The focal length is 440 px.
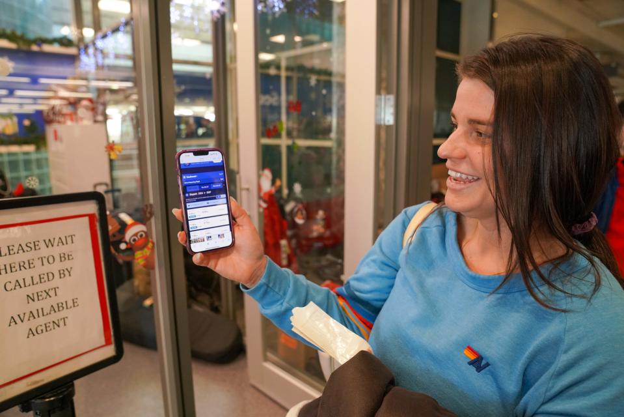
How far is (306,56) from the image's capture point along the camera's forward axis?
2.51 m

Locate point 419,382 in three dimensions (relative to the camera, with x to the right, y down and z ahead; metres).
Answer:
(0.20, 0.33, 0.84)

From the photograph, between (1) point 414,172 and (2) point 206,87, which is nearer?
(1) point 414,172

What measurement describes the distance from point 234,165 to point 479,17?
2038mm

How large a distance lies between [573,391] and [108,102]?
5.24 feet

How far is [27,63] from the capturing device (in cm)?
137

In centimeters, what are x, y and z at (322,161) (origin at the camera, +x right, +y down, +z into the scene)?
(6, -27, 252)

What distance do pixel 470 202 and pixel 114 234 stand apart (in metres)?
1.13

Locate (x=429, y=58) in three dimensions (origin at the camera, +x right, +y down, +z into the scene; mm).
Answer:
(536, -682, 1991)

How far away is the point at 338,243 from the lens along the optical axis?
2.55m

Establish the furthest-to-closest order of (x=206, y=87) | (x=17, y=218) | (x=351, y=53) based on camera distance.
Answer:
(x=206, y=87), (x=351, y=53), (x=17, y=218)

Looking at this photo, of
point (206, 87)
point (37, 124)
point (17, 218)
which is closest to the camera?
point (17, 218)

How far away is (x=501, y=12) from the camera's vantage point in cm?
243

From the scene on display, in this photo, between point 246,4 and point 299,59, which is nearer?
point 246,4

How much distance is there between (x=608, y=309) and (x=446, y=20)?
2.14 meters

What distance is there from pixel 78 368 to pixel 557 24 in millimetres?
3003

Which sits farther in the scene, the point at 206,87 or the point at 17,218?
the point at 206,87

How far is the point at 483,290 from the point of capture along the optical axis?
0.80m

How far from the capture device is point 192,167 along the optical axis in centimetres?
95

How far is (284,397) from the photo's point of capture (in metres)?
2.35

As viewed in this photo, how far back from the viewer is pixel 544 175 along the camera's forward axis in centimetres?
73

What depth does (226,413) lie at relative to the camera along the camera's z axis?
228cm

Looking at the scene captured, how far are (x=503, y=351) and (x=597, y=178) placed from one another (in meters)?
0.34
